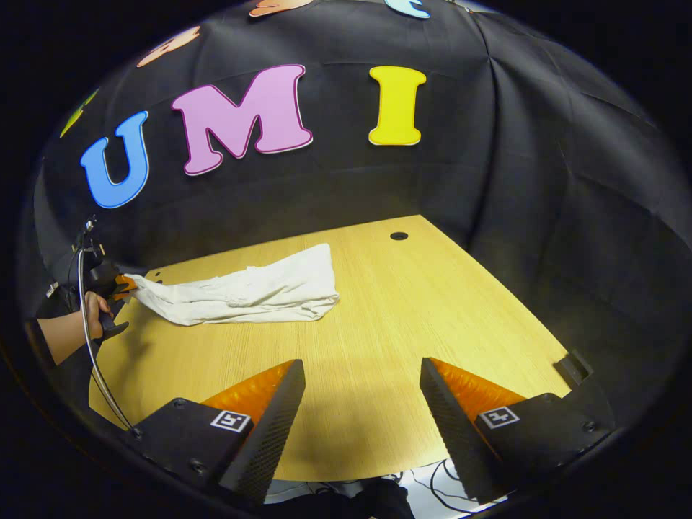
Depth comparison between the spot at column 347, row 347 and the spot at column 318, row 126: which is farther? The spot at column 318, row 126.
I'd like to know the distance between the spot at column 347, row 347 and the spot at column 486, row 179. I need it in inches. 30.3 inches.
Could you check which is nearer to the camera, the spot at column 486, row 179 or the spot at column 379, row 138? The spot at column 379, row 138.
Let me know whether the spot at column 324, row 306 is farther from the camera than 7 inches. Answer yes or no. Yes.
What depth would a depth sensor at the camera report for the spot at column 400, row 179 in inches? 26.8 inches.
